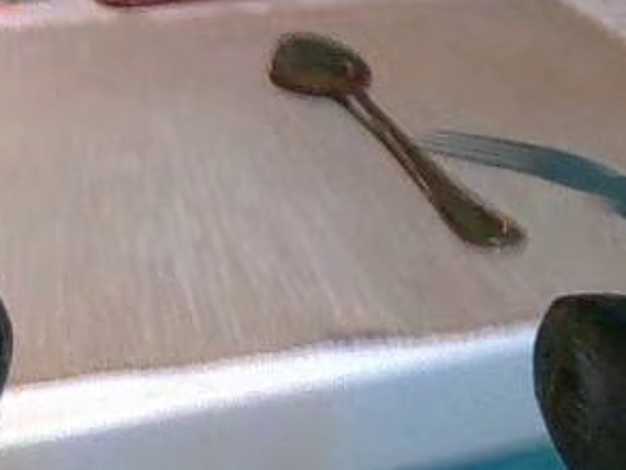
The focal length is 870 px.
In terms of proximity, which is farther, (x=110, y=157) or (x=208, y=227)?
(x=110, y=157)

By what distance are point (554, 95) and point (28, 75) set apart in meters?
0.235

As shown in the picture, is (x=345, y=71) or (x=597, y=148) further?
(x=345, y=71)

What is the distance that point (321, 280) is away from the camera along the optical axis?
24.4 cm

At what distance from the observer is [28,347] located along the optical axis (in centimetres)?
21.3

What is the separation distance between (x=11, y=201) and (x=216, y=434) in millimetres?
127

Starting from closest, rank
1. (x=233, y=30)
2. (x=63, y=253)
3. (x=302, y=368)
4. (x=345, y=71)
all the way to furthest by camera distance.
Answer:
(x=302, y=368) < (x=63, y=253) < (x=345, y=71) < (x=233, y=30)

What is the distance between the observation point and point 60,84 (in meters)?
0.388

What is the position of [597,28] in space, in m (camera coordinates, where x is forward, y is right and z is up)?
(0.463, 0.143, 0.104)

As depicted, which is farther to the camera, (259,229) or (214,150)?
(214,150)

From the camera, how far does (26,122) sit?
0.348 metres

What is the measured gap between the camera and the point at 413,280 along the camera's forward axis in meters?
0.245

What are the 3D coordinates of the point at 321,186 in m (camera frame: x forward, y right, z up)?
(0.296, 0.002, 0.016)

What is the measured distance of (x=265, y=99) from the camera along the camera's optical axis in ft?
1.208

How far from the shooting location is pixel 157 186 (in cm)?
29.5

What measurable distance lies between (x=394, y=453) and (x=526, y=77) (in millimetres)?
224

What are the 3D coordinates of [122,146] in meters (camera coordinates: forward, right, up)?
(0.325, -0.072, 0.033)

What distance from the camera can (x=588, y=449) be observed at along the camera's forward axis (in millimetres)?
98

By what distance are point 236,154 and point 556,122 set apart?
0.125 metres

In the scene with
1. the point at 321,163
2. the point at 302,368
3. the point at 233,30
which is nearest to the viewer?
the point at 302,368

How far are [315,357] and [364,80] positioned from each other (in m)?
0.195

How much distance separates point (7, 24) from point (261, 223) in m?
0.280

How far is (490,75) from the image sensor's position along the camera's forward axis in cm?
39.8
